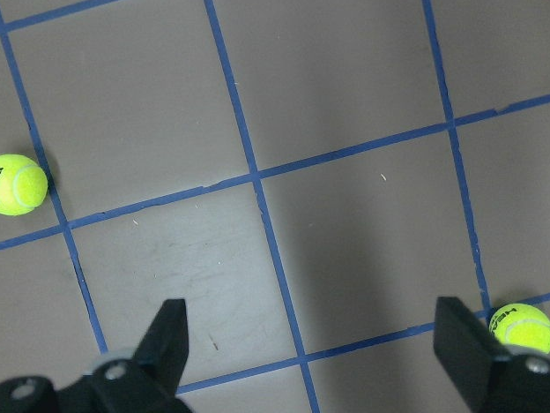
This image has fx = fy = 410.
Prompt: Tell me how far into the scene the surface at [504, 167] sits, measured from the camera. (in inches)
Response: 19.3 inches

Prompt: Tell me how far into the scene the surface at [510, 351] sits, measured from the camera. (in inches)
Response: 4.3 inches

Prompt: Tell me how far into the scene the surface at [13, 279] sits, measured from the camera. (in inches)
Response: 20.1 inches

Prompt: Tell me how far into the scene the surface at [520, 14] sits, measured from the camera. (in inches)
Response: 18.5 inches

